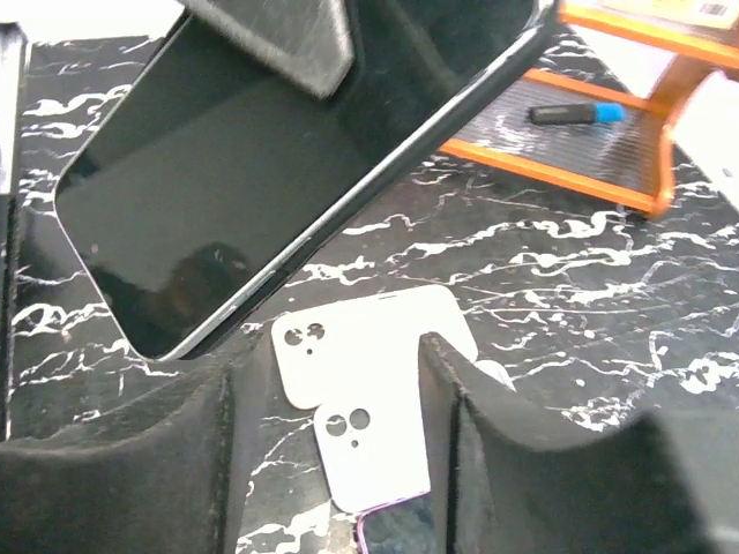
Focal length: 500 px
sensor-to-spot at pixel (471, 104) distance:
11 centimeters
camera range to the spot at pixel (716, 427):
4 centimeters
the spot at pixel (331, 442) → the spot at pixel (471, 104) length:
28 centimeters
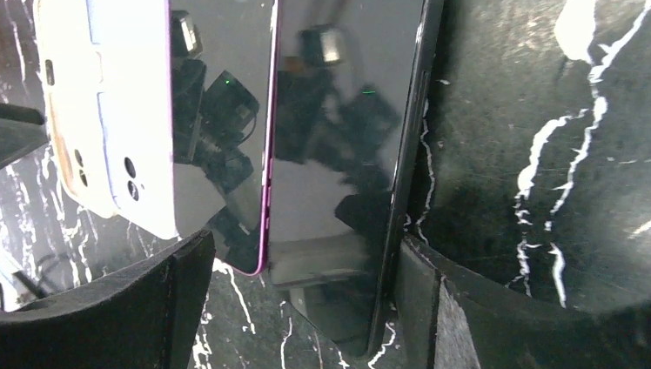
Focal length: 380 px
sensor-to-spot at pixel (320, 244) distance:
16 centimeters
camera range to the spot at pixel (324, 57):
14 centimeters
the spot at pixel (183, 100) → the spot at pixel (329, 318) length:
13 centimeters
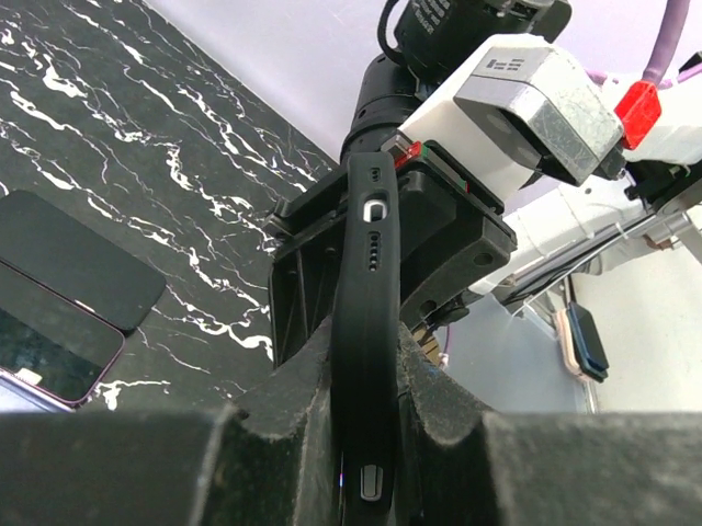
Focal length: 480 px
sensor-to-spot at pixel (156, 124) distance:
56 centimeters
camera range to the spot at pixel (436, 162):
19 centimeters
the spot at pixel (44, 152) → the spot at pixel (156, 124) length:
14 centimeters
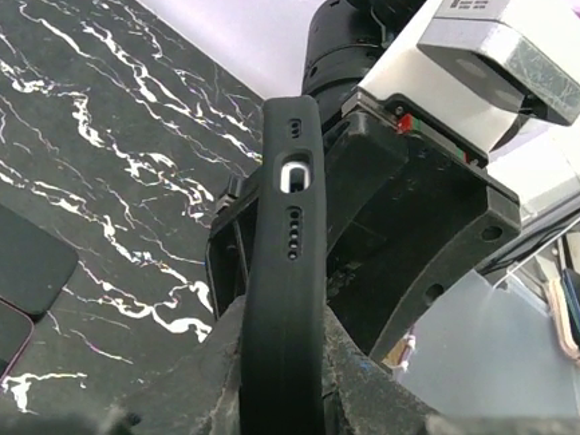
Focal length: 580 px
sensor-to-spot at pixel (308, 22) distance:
74 centimeters
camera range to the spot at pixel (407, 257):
22 centimeters
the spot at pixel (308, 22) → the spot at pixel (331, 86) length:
52 centimeters
